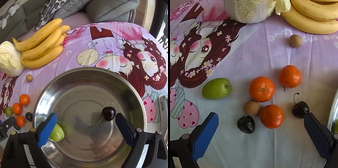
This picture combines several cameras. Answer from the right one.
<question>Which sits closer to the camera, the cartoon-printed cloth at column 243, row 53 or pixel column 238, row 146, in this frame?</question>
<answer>Pixel column 238, row 146, I think.</answer>
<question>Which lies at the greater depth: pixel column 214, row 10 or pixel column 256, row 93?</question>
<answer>The more distant is pixel column 214, row 10.</answer>
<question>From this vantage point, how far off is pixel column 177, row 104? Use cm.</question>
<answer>Depth: 20.1 centimetres.</answer>
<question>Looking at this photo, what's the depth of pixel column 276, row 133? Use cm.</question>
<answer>Roughly 16.2 centimetres.</answer>
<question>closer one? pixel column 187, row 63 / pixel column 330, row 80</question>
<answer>The closer one is pixel column 330, row 80.</answer>
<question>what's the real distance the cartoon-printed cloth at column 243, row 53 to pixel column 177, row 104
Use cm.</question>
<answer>roughly 18.5 centimetres</answer>
